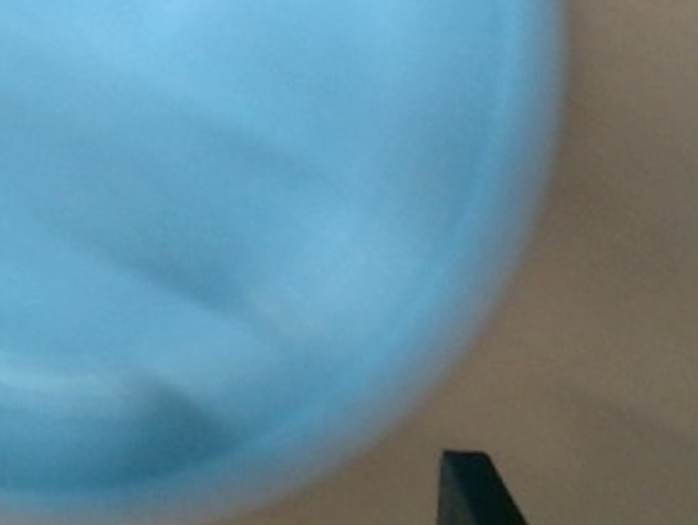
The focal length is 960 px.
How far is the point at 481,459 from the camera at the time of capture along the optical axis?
0.154 m

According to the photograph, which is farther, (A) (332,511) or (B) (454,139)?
(A) (332,511)

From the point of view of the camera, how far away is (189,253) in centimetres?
20.1

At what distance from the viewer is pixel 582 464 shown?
0.222m

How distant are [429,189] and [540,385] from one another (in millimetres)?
55

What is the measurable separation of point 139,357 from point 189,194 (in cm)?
3.7

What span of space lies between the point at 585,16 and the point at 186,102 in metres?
0.080

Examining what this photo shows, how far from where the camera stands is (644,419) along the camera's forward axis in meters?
0.218

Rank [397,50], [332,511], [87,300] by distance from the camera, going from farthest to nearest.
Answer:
[332,511], [87,300], [397,50]

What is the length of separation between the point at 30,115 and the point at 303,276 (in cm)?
6.6

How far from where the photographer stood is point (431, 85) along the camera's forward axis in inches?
7.17

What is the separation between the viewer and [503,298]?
0.688ft

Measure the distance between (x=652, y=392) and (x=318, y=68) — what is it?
99mm

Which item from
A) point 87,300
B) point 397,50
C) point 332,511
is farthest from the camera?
point 332,511

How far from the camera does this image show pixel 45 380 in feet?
0.680

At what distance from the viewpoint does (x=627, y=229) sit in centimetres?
20.4

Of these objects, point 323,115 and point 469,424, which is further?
point 469,424

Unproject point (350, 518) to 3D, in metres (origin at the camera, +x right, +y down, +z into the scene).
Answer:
(-0.001, 0.057, 0.228)

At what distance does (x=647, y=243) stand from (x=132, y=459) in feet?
0.379

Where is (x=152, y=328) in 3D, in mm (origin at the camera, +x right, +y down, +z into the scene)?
(-42, 14, 205)

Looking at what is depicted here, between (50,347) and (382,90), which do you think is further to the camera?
(50,347)

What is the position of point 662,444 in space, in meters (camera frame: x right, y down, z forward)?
(0.065, 0.038, 0.220)

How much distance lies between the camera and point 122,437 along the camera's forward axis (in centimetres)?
20.6
